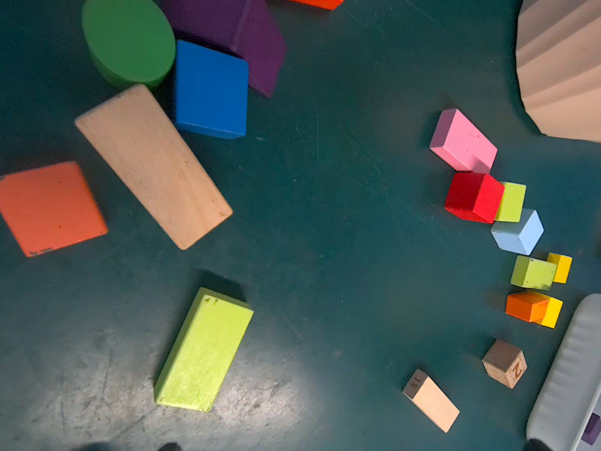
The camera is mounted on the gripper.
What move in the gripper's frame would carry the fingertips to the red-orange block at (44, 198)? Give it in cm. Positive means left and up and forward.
[12.3, 4.7, 6.9]
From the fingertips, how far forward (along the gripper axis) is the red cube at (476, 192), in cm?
18.8
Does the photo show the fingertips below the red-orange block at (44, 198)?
yes
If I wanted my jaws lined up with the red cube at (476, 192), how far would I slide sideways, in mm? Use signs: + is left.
-96
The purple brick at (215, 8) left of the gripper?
yes
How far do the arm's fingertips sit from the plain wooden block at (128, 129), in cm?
13.8
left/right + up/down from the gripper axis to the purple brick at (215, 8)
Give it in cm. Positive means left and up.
[6.0, 11.3]
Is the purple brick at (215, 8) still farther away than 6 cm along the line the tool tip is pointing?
yes
